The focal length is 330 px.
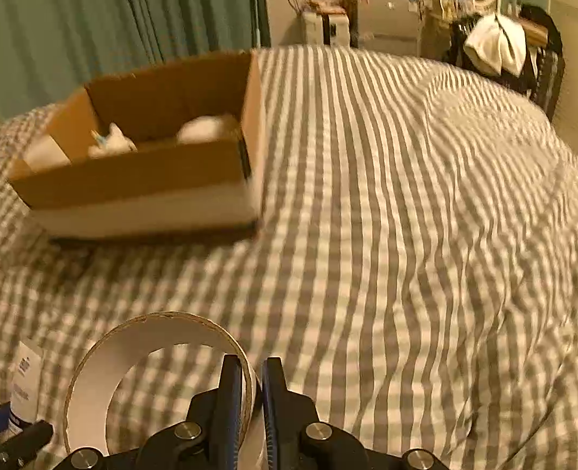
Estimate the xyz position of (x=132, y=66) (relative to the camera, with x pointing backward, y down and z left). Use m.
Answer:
(-1.871, -1.185, 1.008)

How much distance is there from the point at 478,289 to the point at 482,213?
10.2 cm

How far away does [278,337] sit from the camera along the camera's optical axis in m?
0.220

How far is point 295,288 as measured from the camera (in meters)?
0.245

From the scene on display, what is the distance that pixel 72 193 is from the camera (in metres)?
0.232

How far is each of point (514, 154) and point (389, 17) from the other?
176.9cm

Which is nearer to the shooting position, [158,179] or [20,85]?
[158,179]

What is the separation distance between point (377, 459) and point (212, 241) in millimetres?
246

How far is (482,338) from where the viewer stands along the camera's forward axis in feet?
0.743

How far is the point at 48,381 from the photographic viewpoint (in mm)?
211

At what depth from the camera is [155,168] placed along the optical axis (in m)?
0.225

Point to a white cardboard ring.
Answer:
(118, 372)

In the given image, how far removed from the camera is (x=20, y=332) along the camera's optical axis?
236 mm

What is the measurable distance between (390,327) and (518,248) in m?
0.178

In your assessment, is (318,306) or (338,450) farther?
(318,306)

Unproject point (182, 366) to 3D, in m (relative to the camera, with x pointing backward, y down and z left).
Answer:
(-0.214, 0.093, 0.075)

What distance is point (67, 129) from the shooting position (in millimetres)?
305

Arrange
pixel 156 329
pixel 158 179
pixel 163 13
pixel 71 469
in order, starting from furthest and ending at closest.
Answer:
1. pixel 163 13
2. pixel 158 179
3. pixel 156 329
4. pixel 71 469
